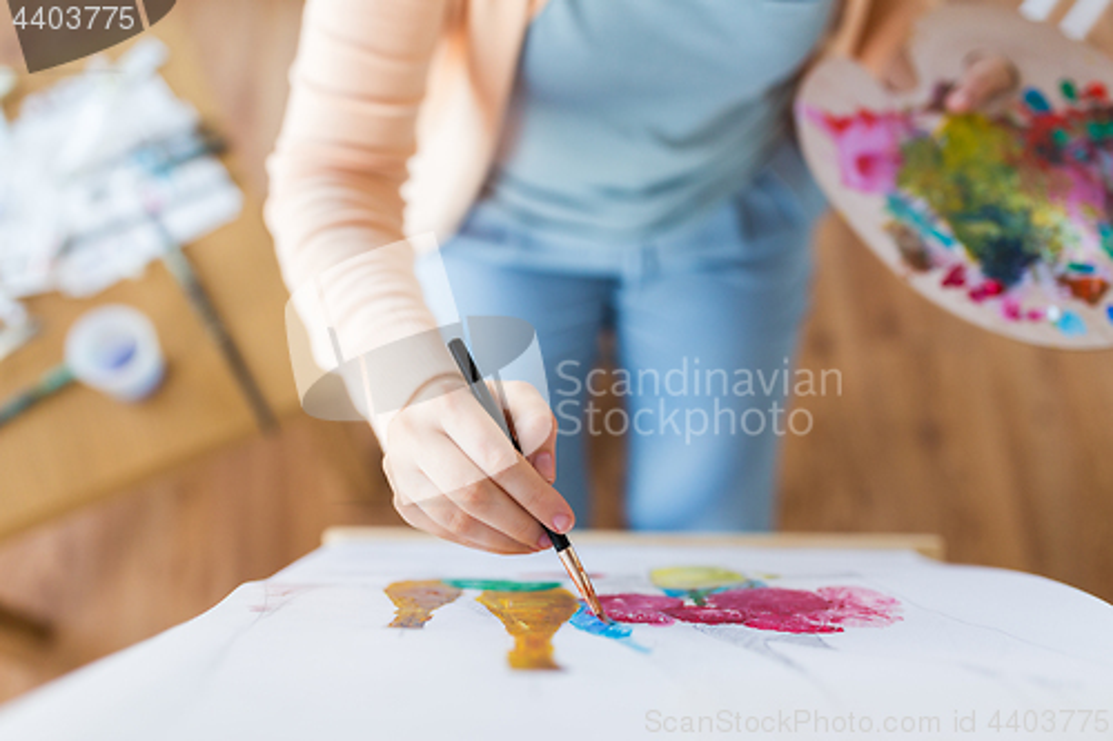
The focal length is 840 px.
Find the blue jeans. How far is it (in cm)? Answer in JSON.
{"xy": [664, 341], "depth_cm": 80.2}
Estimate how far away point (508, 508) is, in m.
0.422
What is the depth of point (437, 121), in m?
0.655
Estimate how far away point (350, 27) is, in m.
0.507
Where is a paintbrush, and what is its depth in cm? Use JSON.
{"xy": [513, 437], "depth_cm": 42.7}
